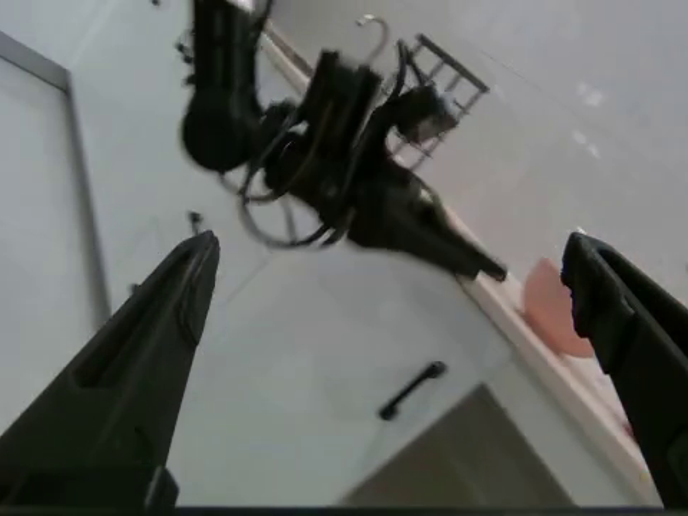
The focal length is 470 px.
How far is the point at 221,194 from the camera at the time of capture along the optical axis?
37.65 inches

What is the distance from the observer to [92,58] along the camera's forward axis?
1834mm

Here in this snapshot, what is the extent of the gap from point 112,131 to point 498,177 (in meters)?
1.171

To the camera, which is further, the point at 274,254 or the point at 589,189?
the point at 589,189

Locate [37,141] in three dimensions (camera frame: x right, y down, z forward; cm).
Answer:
(-99.5, -38.1, 153.6)

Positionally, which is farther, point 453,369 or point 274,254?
point 274,254

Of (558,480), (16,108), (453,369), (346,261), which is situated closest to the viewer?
(558,480)

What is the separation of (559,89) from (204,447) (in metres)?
1.181

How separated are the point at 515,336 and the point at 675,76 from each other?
0.933 m

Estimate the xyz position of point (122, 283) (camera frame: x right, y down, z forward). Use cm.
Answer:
(-52.1, 5.9, 111.1)

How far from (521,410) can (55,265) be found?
1.180 m

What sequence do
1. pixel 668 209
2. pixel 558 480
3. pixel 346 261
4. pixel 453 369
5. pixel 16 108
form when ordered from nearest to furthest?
pixel 558 480 → pixel 453 369 → pixel 346 261 → pixel 668 209 → pixel 16 108

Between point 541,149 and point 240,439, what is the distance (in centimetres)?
99.0

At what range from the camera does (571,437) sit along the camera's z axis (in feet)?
1.415

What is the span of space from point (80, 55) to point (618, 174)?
6.281 feet

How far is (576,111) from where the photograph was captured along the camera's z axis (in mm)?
1153

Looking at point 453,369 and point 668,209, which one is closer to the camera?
point 453,369

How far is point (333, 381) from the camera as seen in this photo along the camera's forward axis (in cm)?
63.4

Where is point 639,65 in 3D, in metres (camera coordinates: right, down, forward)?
(0.710, -0.464, 1.082)

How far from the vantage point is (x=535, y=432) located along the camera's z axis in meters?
0.454

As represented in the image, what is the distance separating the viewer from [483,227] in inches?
48.16

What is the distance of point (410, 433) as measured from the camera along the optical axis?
0.539m

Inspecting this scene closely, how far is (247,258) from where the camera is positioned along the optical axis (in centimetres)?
84.0
